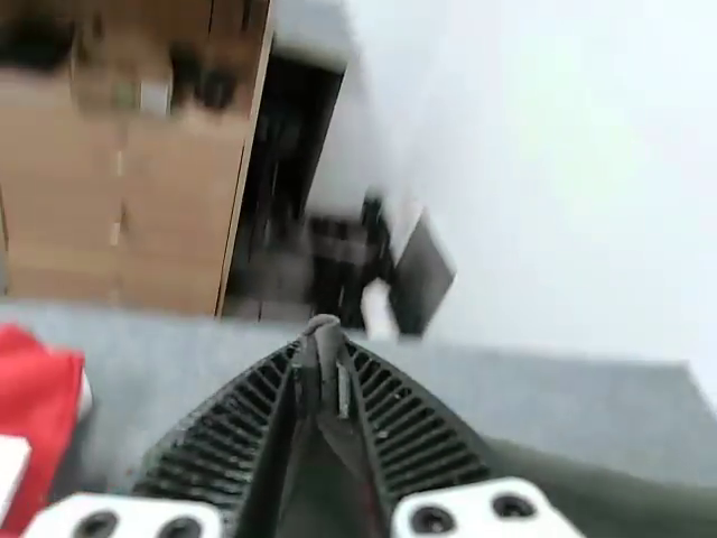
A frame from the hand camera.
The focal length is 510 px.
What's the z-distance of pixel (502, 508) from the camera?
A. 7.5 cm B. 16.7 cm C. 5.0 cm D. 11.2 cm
A.

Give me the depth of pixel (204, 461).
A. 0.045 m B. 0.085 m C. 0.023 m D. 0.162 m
B.

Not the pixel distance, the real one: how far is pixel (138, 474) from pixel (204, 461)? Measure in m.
0.010 m

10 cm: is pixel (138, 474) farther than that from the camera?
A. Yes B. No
B.

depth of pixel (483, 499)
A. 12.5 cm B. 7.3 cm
B.

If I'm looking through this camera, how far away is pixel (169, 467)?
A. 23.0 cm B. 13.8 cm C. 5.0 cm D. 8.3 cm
D.

